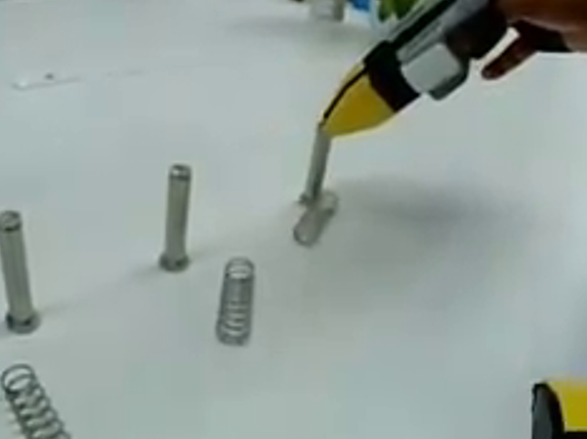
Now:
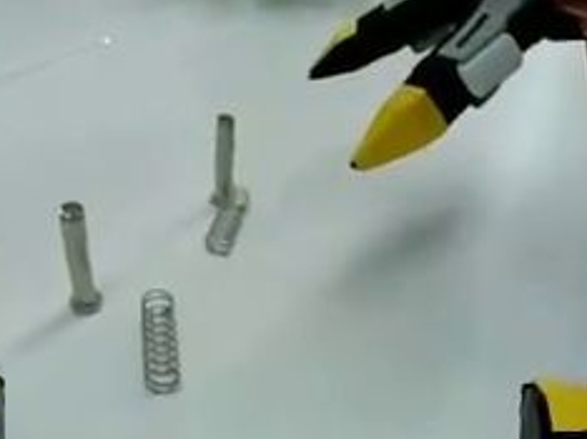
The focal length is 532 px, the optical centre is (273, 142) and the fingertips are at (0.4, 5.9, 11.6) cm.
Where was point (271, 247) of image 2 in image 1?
[351, 245]
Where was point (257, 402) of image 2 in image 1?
[316, 366]
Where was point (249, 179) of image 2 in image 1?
[339, 187]
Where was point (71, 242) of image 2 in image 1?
[174, 200]
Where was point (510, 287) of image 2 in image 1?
[562, 312]
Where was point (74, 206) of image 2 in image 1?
[183, 169]
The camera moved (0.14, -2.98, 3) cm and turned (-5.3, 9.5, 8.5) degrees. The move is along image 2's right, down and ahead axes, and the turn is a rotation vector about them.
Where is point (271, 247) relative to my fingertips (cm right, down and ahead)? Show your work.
Match in image 1: (351, 245)
Lens distortion: small
With the camera's turn undone = (351, 245) rotated by (5.3, -9.5, -8.5) degrees = (272, 188)
Shift in y = 188 − 247 = -59 px
Pixels from centre = 188 − 142 = 46 px
Depth = (focal length × move down − pixels from centre × move ahead) ÷ shift = (532 × (-2.98) − 46 × 3) ÷ (-59) = (-1585.36 − 138) ÷ (-59) = -1723.36 ÷ (-59) = 29.2 cm
Right of the camera = (x − centre x) × depth ÷ focal length = (271 − 273) × 29.2 ÷ 532 = -0.1 cm
Down from the camera = (y − centre y) × depth ÷ focal length = (247 − 142) × 29.2 ÷ 532 = 5.8 cm
Offset = (right, down, depth) − fingertips = (-0.1, 5.8, 29.2) − (0.4, 5.9, 11.6) = (-0.5, -0.1, 17.6) cm
Between the fingers? no
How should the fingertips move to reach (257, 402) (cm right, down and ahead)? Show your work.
Match in image 1: (316, 366)
Lens distortion: too large to triangulate
Depth by eye ≈ 20.4 cm
Right of the camera ≈ -0.7 cm
Down from the camera ≈ 10.9 cm
Offset = (right, down, depth) − fingertips = (-0.7, 10.9, 20.4) − (0.4, 5.9, 11.6) = (-1.1, 5.0, 8.8) cm
Between the fingers? no
